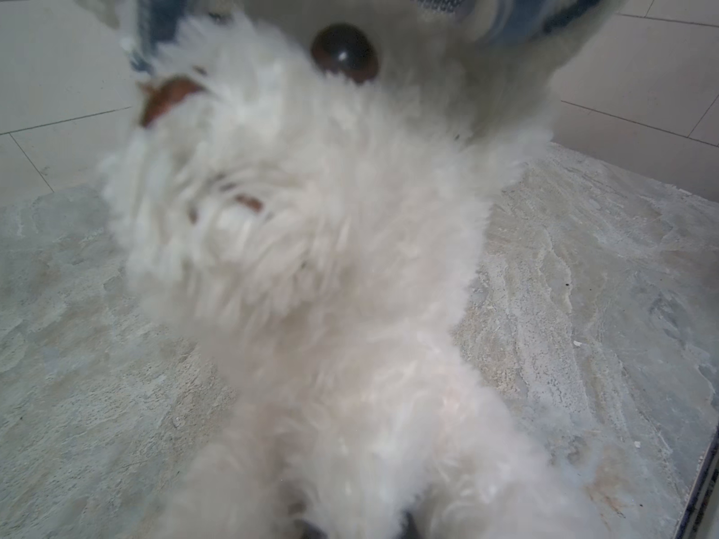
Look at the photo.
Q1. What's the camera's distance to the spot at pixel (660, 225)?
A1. 40.7 cm

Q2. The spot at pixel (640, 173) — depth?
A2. 54.5 cm

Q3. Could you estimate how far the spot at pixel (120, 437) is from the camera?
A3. 22.0 cm

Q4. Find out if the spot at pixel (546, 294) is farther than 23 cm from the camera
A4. yes

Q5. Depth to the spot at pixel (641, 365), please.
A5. 26.5 cm

